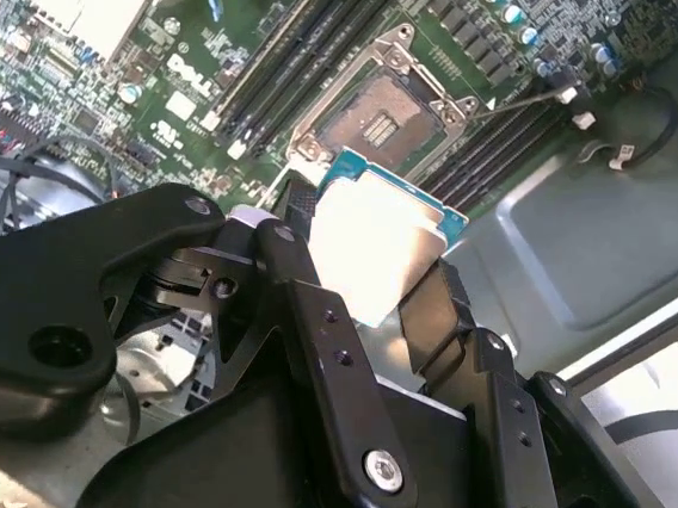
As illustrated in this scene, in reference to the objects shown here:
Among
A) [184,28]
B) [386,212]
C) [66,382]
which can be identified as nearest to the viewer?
[66,382]

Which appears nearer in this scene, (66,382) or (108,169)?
(66,382)

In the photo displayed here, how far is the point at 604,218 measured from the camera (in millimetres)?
238

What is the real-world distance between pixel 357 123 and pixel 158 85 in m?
0.115

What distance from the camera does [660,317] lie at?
17.3 cm

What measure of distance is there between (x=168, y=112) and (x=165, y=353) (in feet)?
0.458

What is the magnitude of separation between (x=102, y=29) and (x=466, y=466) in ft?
0.885

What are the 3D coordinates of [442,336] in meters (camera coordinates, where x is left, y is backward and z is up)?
(-0.029, -0.131, -0.023)

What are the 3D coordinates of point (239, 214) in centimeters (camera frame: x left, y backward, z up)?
(2.5, -12.1, 1.0)

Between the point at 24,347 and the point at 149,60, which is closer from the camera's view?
the point at 24,347

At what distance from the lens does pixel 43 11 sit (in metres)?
0.246

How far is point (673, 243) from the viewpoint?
0.198 meters

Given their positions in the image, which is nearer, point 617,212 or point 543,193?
point 617,212

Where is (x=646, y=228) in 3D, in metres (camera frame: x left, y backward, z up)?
(-0.143, -0.215, 0.012)

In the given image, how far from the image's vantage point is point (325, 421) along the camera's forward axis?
6.6cm

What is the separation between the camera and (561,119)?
0.279 metres

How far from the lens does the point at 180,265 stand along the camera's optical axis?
0.098 meters

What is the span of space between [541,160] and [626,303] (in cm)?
12.6

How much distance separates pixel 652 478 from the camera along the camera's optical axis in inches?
11.61

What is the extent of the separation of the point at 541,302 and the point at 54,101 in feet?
0.954

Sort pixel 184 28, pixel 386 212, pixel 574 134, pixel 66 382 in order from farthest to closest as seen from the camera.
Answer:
pixel 574 134, pixel 184 28, pixel 386 212, pixel 66 382

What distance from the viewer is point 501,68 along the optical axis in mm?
260

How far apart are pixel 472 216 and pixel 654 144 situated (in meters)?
0.112
